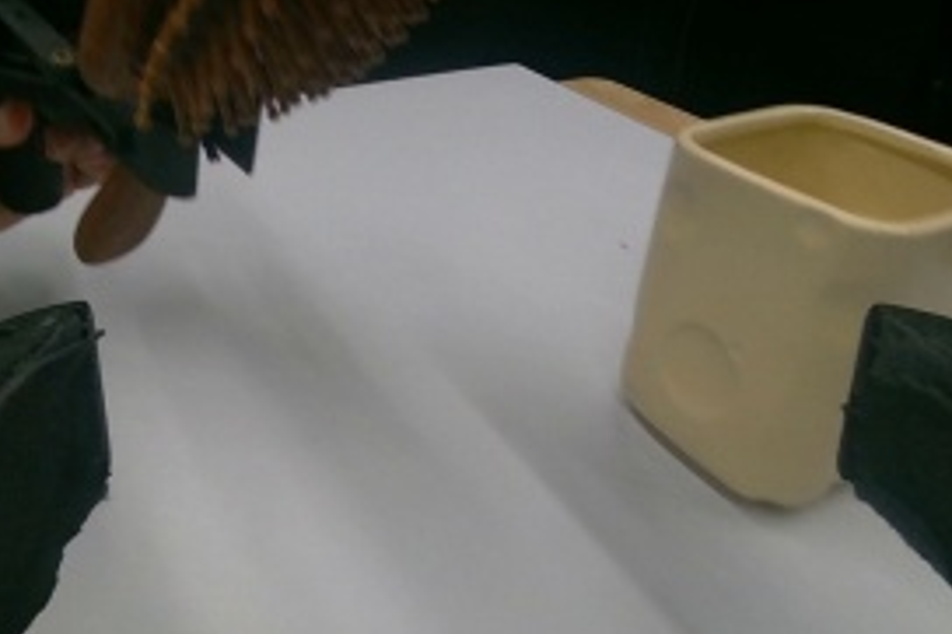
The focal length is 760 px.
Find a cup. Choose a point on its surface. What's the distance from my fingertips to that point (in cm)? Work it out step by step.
Where the fingertips would meet: pixel (465, 320), depth ≈ 11.2 cm
Cup: pixel (831, 215), depth ≈ 19.7 cm
Ahead = object depth − fingertip depth = 19.7 − 11.2 = 8.5 cm
Right of the fingertips ≈ 10.2 cm
Down from the fingertips ≈ -2.2 cm
Distance = √(ahead² + right² + down²) = √(8.5² + 10.2² + (-2.2)²) = 13.5 cm
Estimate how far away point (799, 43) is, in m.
1.408
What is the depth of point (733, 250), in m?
0.226
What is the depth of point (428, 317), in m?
0.346
